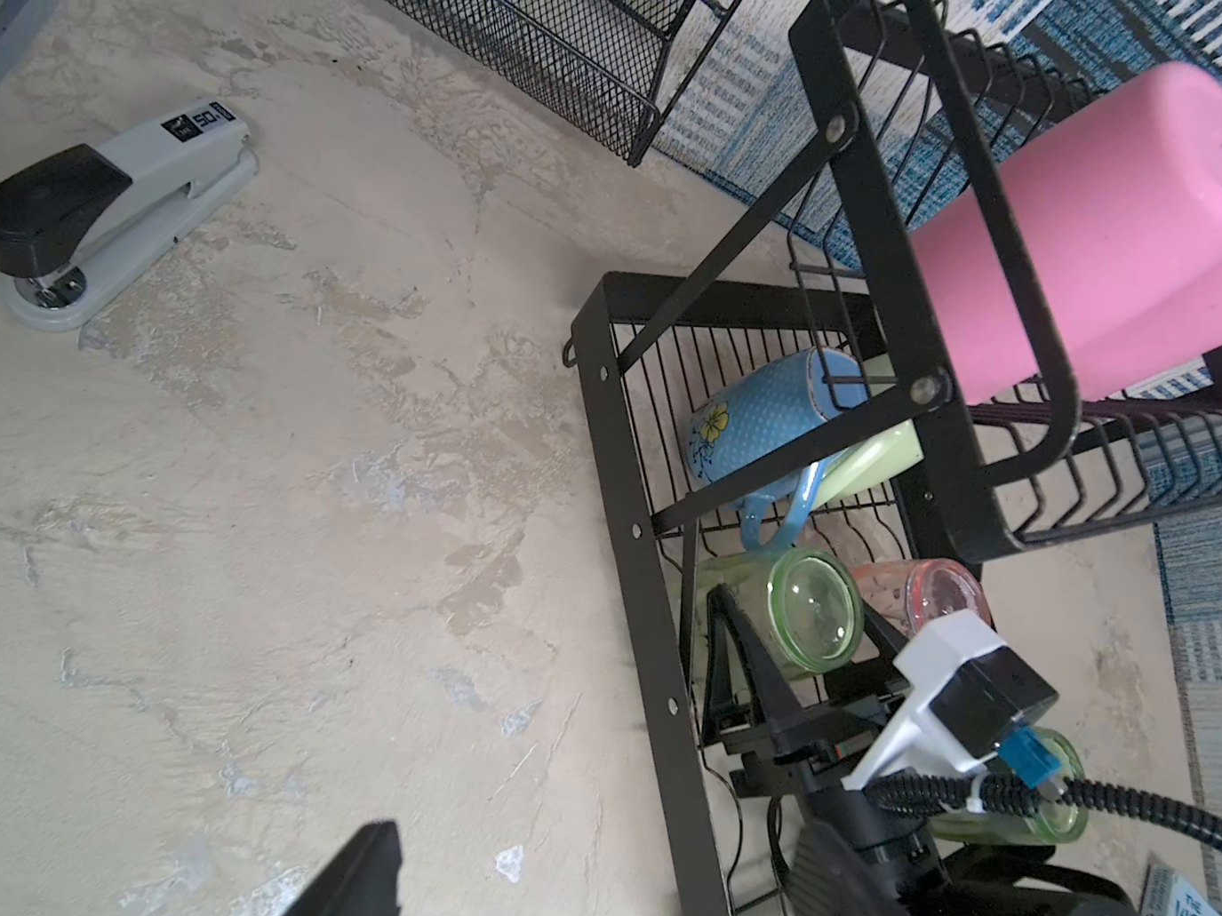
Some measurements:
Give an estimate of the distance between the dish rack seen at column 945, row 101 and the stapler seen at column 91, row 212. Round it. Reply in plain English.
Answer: The stapler seen at column 91, row 212 lies at a distance from the dish rack seen at column 945, row 101 of about 36 cm.
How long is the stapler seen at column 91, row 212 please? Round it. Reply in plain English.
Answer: The actual length of the stapler seen at column 91, row 212 is close to 15 cm.
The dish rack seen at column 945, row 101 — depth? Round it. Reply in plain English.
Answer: Relative to the camera, the dish rack seen at column 945, row 101 sits at a depth of 18 cm.
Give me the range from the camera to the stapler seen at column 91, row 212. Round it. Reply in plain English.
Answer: From the viewpoint of this photo, the stapler seen at column 91, row 212 is 28 cm away.
